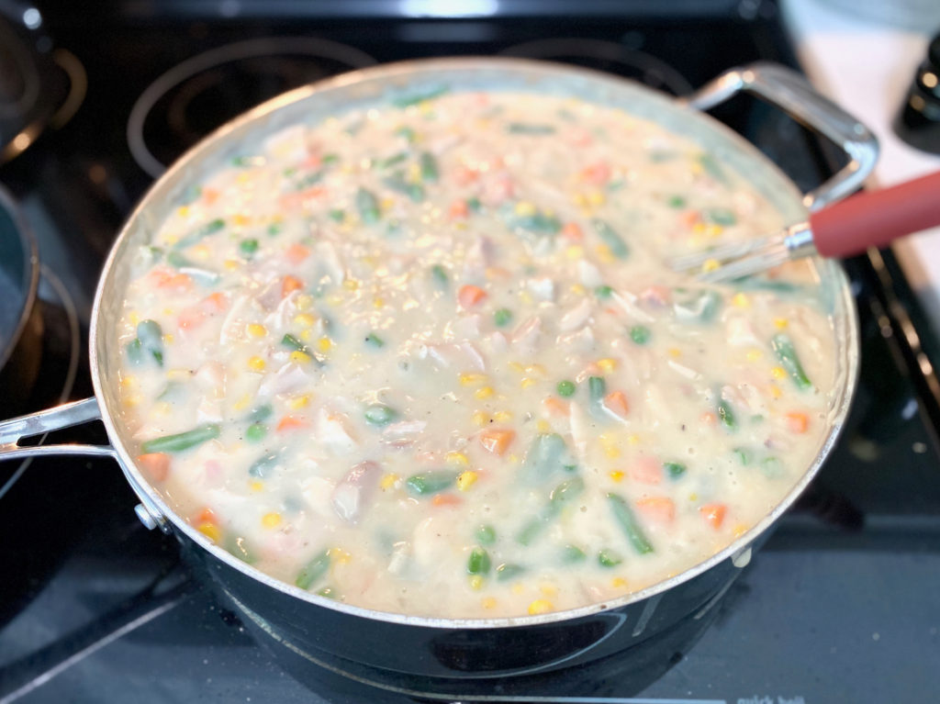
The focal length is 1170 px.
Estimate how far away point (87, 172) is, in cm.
59.2
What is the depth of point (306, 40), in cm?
66.5
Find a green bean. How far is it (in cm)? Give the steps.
Location: (183, 440)
Edge pixels: (142, 449), (221, 430)
Apparent size = sqrt((221 - 142)^2 + (449 - 430)^2) = 81 px
Actual size: about 3.0 cm
Depth = focal length * actual size / apparent size = 1170 * 3.0 / 81 = 43.3 cm
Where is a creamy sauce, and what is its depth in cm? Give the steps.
Location: (467, 358)
Edge pixels: (123, 341), (833, 369)
Apparent size = sqrt((833 - 123)^2 + (369 - 341)^2) = 711 px
Actual size: about 28.1 cm
Depth = focal length * actual size / apparent size = 1170 * 28.1 / 711 = 46.2 cm
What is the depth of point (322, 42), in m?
0.665
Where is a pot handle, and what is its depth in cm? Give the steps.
Location: (805, 114)
Edge pixels: (728, 71), (870, 170)
Apparent size = sqrt((870 - 728)^2 + (170 - 71)^2) = 173 px
Actual size: about 7.7 cm
Depth = focal length * actual size / apparent size = 1170 * 7.7 / 173 = 52.1 cm
